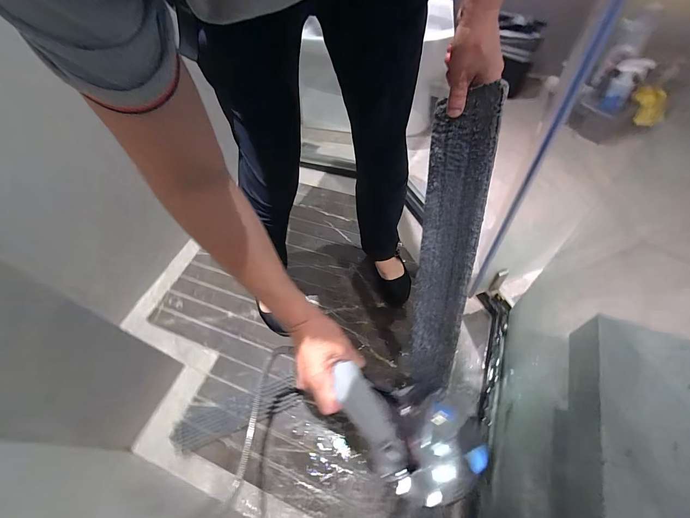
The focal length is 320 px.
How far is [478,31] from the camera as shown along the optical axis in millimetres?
359

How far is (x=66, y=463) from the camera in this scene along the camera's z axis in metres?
0.598

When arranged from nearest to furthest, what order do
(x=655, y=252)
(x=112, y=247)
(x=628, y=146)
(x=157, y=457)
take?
(x=157, y=457) < (x=112, y=247) < (x=655, y=252) < (x=628, y=146)

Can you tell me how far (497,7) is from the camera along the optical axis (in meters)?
0.350

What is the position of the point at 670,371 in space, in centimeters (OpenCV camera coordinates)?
(48.4, 16.7, 47.0)

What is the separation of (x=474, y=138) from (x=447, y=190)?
8.6cm

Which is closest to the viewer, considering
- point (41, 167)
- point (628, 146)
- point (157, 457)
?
point (41, 167)

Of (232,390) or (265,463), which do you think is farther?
(232,390)

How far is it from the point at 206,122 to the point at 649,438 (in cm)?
67.9

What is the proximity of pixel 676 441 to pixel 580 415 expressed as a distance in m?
0.105

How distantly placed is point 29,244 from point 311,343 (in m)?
0.586

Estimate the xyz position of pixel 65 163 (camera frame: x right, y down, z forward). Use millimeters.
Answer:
(-605, -206, 683)

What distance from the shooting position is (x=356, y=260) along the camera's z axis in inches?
38.40

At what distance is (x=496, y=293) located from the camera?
848 mm

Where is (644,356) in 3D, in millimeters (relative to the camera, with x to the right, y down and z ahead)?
(456, 148, 482)

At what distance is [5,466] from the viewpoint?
1.719 feet

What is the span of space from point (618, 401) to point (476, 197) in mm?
360

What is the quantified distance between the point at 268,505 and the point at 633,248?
1.211 metres

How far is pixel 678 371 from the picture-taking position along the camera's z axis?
471mm

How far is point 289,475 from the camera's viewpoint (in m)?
0.690

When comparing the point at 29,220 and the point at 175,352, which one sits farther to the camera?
the point at 175,352

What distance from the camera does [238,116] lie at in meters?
0.506
